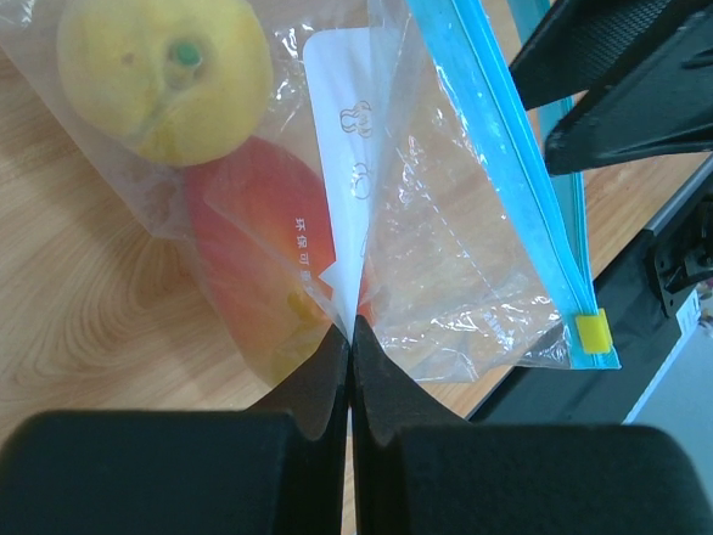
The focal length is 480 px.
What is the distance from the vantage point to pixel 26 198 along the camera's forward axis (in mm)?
164

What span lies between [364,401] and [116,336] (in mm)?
138

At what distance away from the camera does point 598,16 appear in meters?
0.13

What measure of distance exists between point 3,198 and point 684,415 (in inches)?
21.94

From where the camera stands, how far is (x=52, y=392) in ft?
0.57

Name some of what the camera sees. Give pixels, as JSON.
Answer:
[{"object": "round yellow fruit", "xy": [163, 62]}]

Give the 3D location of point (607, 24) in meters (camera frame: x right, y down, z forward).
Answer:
(0.070, -0.068, 0.131)

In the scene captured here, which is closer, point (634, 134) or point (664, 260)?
point (634, 134)

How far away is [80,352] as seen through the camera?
0.581 feet

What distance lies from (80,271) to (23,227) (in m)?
0.02

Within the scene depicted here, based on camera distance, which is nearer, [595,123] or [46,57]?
[595,123]

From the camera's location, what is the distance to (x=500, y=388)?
1.029 ft

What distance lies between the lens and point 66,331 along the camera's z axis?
0.17m

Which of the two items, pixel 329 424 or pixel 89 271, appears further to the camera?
pixel 89 271

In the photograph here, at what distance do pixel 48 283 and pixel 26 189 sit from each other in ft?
0.11

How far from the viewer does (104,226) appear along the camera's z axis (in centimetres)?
17.8

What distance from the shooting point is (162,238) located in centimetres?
19.0

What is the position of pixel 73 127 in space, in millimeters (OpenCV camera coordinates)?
(-101, -50, 167)
